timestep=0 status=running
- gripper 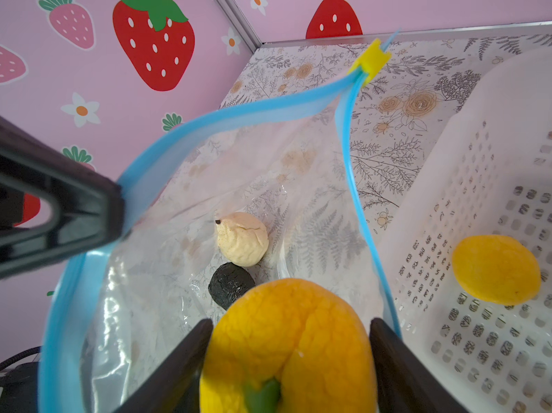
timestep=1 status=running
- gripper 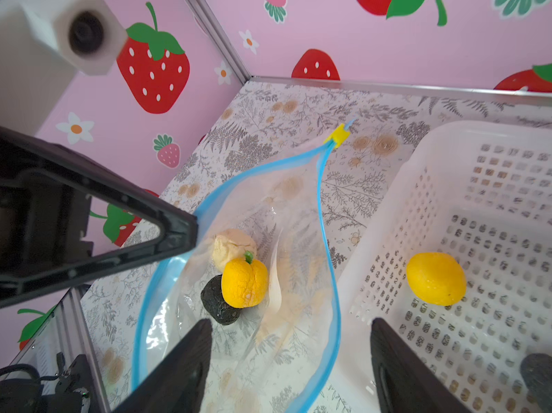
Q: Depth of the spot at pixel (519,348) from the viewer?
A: Roughly 8.3 inches from the viewpoint.
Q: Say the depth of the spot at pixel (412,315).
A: 10.2 inches or so.
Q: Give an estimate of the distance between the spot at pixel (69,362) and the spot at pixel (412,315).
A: roughly 26.2 inches
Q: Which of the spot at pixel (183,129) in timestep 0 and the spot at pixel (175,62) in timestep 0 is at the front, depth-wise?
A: That would be the spot at pixel (183,129) in timestep 0.
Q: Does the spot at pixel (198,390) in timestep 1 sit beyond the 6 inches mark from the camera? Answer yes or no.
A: no
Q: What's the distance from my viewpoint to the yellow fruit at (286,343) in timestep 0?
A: Somewhere near 2.9 inches.
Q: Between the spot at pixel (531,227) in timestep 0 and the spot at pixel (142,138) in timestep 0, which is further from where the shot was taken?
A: Farther: the spot at pixel (142,138) in timestep 0
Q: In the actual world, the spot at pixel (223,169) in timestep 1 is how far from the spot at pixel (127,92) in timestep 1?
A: I get 11.6 inches.
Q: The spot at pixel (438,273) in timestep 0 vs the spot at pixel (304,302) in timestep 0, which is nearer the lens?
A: The spot at pixel (304,302) in timestep 0 is closer.
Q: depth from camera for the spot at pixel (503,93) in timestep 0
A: Approximately 6.3 inches.
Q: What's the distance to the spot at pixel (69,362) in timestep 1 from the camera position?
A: Somewhere near 20.4 inches.
